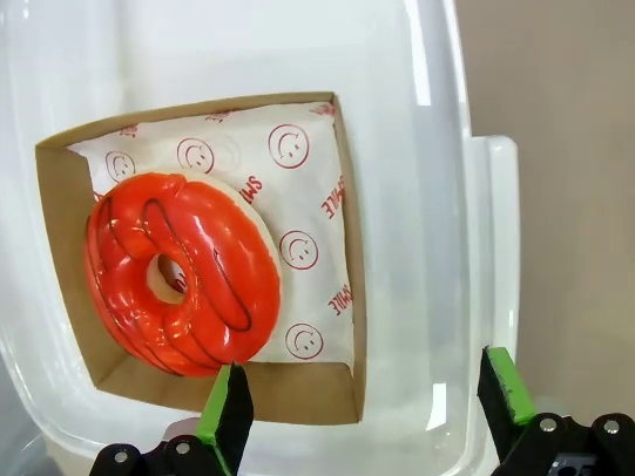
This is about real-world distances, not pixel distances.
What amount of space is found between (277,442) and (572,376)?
15.6cm

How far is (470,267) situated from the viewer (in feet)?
0.50

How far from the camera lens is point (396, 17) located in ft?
0.48

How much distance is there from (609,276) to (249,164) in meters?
0.17

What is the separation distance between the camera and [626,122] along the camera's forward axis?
0.472 feet

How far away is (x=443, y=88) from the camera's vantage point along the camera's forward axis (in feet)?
0.49

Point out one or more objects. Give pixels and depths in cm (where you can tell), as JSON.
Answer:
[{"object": "cardboard tray", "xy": [303, 386], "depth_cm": 18.5}, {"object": "red donut", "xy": [182, 271]}]

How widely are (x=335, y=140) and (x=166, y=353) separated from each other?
11.2 cm

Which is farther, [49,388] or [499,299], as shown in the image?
[49,388]

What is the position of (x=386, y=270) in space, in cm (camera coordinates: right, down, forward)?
(2.9, 1.3, 17.5)

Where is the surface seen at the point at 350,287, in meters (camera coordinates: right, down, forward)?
(0.014, 0.021, 0.174)

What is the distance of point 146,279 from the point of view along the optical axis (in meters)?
0.17

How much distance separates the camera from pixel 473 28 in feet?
0.49

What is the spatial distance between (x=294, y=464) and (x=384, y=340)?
8.8 cm

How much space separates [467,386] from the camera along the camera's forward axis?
170 millimetres

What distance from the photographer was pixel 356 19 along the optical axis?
0.496ft

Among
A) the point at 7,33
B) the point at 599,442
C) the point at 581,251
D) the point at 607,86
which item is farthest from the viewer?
the point at 7,33

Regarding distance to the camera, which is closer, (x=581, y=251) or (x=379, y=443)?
(x=581, y=251)
